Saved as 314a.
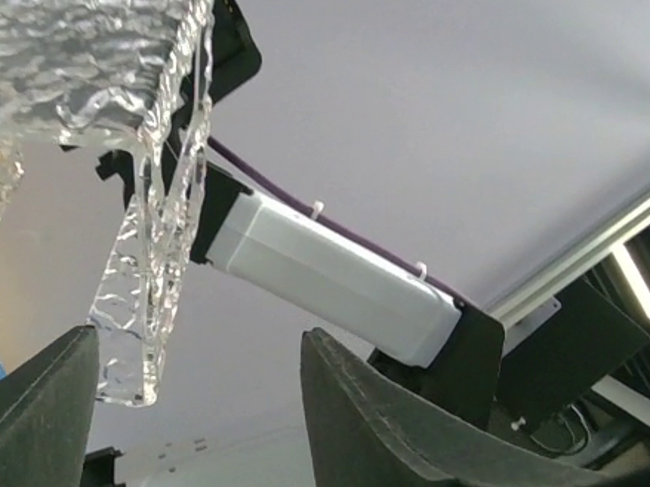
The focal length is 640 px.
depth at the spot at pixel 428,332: 451 mm
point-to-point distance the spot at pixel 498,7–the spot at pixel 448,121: 140 mm
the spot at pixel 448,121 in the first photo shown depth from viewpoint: 802 mm
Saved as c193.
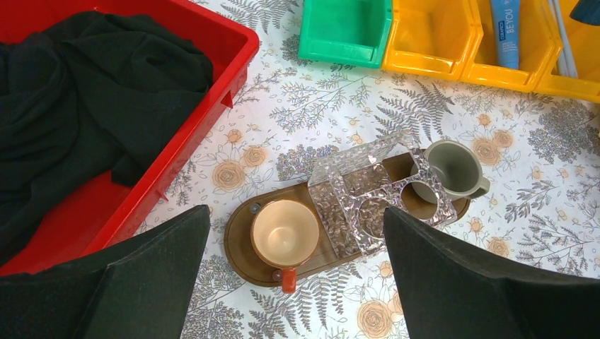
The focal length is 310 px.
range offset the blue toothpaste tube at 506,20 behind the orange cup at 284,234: 193 mm
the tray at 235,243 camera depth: 320 mm
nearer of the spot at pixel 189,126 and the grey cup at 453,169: the spot at pixel 189,126
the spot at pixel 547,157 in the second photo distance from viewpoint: 449 mm
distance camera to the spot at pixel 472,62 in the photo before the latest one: 795 mm
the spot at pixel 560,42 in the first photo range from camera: 826 mm
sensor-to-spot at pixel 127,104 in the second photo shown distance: 325 mm
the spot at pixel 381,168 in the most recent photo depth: 371 mm
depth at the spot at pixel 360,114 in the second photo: 436 mm
